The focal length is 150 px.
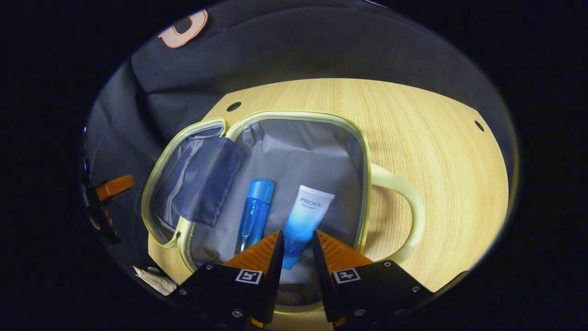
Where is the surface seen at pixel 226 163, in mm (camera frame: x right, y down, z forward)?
(-110, -11, 216)

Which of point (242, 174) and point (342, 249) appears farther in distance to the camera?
point (242, 174)

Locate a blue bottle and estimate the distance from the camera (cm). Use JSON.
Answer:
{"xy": [254, 214], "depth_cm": 18.3}

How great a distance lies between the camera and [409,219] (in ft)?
0.52

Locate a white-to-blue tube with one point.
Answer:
(305, 214)

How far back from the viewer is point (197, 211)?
15.9cm

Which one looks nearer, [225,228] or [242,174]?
[225,228]

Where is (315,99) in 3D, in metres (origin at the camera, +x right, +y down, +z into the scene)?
(0.048, -0.201, 0.331)

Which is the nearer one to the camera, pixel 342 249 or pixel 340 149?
pixel 342 249

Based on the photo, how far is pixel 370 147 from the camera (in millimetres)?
233

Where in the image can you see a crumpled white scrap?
(151, 279)

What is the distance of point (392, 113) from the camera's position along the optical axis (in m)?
0.26

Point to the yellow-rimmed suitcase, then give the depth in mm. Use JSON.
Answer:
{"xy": [365, 151], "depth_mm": 147}

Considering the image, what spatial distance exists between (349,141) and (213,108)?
52.9cm

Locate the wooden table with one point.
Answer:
(436,151)

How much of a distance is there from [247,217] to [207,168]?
0.10 metres

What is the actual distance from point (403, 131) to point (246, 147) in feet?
1.02

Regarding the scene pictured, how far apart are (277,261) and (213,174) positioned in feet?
0.54

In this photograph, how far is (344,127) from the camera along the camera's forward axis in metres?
0.18

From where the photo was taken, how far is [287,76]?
0.39 meters

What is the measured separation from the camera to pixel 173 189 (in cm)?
23.7

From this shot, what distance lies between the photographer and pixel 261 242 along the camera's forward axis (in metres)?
0.12
